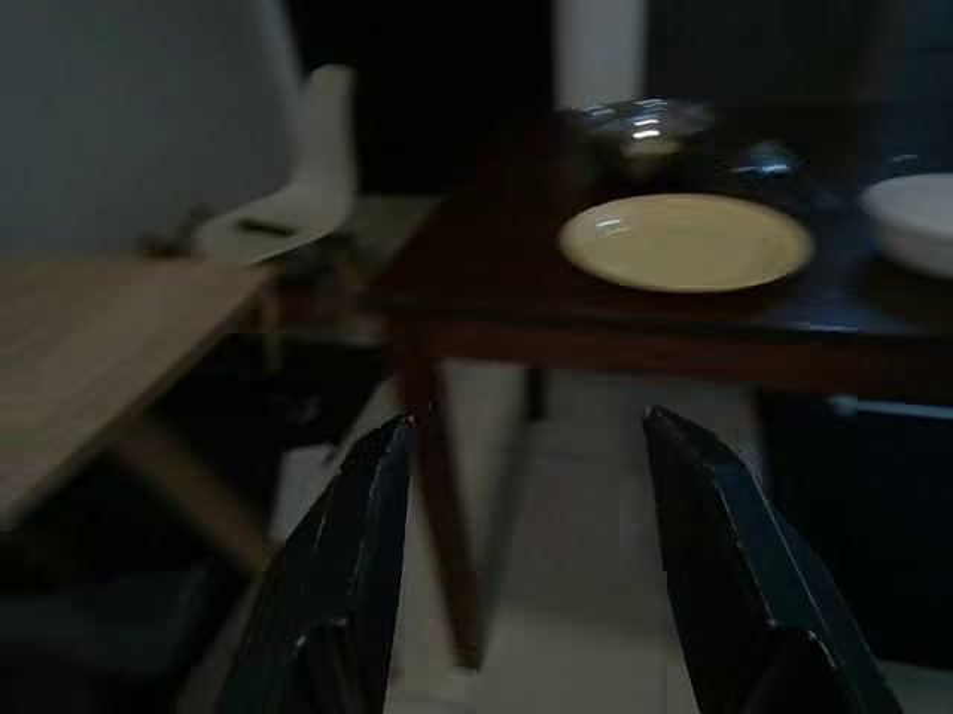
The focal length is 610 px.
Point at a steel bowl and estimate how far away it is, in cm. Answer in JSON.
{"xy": [641, 137], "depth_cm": 70.6}
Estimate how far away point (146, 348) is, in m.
0.469
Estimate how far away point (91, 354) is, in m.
0.473
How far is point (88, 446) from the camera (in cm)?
38.2
